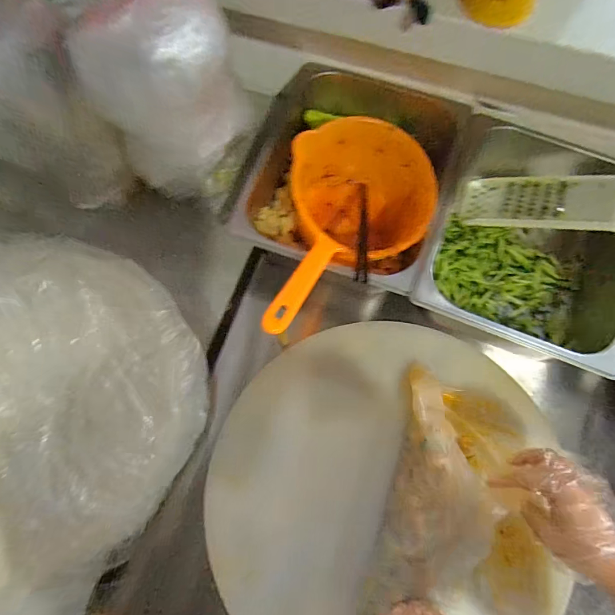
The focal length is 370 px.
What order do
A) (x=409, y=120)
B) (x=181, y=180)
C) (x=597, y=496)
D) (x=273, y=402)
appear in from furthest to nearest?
(x=409, y=120), (x=181, y=180), (x=273, y=402), (x=597, y=496)

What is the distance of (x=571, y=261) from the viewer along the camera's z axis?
1.929 feet

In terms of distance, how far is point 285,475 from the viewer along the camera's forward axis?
1.532ft

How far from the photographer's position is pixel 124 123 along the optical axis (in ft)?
1.505

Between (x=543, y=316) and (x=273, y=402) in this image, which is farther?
(x=543, y=316)

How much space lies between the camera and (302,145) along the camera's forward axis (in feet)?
1.583

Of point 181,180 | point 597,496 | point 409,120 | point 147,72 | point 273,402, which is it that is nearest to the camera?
point 597,496

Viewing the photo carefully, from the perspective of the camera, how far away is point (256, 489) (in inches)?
17.89

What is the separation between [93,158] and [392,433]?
55.2cm

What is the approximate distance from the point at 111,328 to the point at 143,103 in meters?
0.256

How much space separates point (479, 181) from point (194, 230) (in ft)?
1.514

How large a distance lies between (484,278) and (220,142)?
42.6 cm

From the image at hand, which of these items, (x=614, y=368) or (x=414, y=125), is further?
(x=414, y=125)

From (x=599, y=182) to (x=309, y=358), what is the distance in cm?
46.2

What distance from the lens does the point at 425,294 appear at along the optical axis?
17.77 inches

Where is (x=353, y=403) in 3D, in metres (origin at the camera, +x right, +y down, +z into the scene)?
(0.062, 0.135, 0.492)

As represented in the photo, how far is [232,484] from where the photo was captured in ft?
1.470

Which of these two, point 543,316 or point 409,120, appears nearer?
point 543,316

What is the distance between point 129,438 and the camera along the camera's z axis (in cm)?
40.6

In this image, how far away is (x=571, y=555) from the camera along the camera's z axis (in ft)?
1.002

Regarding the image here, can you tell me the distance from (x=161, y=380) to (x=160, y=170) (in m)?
0.285

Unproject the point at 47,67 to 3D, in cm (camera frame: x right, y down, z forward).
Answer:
(-29.7, -27.0, 45.6)

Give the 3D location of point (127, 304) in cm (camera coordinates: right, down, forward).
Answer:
(-23.4, -0.1, 48.2)
